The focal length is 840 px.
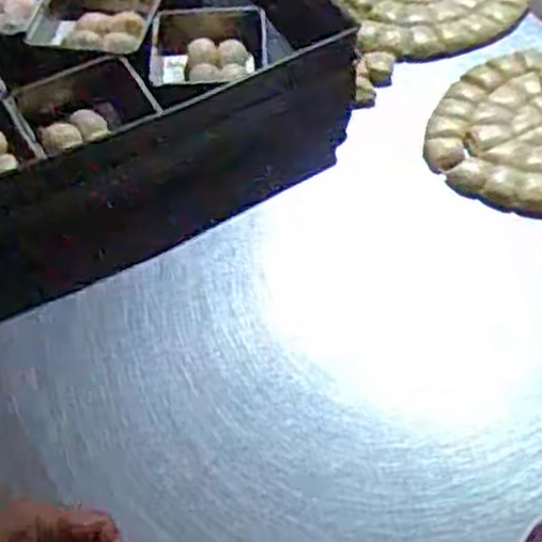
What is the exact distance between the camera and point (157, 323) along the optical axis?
2.377 ft

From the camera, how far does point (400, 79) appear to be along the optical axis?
89.2 cm

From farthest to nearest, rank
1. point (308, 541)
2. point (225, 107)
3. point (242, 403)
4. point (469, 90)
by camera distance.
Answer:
point (469, 90) → point (225, 107) → point (242, 403) → point (308, 541)

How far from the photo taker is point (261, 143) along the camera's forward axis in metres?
0.801

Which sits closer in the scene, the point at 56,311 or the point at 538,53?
the point at 56,311

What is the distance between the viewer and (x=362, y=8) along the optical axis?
3.153ft

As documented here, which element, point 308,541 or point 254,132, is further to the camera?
point 254,132

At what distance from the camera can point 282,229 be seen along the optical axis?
2.609 feet

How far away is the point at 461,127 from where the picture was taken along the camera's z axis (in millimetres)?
835

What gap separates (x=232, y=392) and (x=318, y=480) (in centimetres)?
9.9

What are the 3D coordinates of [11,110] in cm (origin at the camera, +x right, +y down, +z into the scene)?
(-24.4, -15.1, 78.4)

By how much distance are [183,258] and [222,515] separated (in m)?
0.233

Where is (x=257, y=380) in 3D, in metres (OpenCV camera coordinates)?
(-0.012, 0.090, 0.701)

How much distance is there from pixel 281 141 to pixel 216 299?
0.571ft

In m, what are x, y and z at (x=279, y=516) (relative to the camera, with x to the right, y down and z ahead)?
(0.006, 0.184, 0.637)

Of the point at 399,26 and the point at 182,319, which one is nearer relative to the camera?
the point at 182,319

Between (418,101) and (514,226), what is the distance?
17.6 centimetres

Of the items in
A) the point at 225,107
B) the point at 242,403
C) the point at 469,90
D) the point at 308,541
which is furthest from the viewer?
the point at 469,90

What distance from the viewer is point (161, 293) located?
737 millimetres

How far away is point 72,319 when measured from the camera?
0.733m

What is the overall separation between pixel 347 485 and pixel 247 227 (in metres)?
0.259

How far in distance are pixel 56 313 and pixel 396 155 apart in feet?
1.180

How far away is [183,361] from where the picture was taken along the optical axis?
70.4cm
